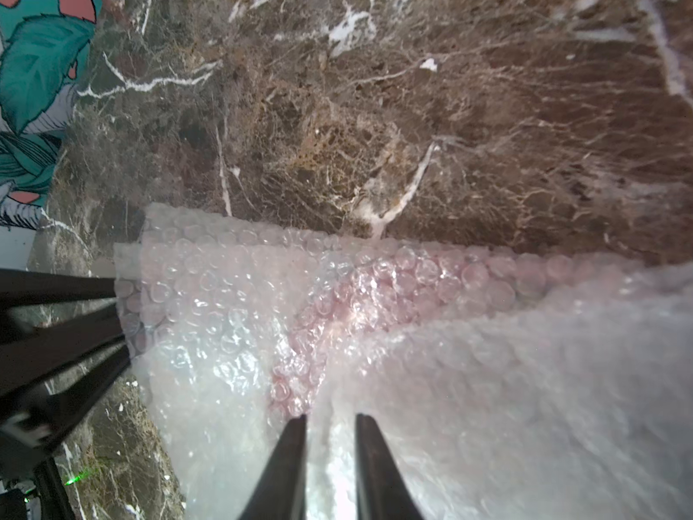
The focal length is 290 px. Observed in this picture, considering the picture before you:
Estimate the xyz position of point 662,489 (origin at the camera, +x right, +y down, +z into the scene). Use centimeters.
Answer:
(10.1, 6.9, 10.0)

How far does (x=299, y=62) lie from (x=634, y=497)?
0.25 meters

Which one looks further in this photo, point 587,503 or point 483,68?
point 483,68

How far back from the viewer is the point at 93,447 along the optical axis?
26.2cm

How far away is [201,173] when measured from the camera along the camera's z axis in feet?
0.75

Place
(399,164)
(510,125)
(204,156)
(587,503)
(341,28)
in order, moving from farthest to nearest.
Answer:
(204,156), (341,28), (399,164), (510,125), (587,503)

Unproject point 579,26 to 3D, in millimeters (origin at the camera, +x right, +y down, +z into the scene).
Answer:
(96, -91, 131)

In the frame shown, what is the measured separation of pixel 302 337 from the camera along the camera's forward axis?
15.9cm

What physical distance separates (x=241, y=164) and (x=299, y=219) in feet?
0.23

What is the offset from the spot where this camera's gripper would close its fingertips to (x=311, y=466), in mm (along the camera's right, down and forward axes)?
(-13, 47, 54)

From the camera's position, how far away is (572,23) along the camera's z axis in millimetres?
133

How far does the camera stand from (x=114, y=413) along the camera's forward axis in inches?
9.94

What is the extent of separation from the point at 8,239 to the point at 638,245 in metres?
0.69

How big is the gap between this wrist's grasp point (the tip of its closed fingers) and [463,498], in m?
0.07

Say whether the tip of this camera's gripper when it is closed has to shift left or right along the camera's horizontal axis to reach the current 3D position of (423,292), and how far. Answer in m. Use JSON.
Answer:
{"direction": "right", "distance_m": 0.041}

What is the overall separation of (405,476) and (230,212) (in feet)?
0.60

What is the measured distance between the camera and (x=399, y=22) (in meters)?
0.17

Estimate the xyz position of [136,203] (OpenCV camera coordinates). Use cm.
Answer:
(-20.5, -5.1, 27.0)

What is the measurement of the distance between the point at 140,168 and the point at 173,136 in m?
0.06

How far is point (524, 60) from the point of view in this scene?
0.456 feet

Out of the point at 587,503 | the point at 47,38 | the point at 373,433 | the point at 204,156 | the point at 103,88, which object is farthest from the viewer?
the point at 47,38

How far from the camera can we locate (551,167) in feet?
0.43

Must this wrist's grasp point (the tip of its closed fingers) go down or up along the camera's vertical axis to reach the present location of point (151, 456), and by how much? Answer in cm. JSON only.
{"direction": "down", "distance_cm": 9.7}

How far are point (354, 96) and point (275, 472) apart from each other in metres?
0.17

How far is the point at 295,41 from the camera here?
20.1cm

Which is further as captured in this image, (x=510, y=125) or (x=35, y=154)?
(x=35, y=154)

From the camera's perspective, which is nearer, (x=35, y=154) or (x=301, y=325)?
(x=301, y=325)
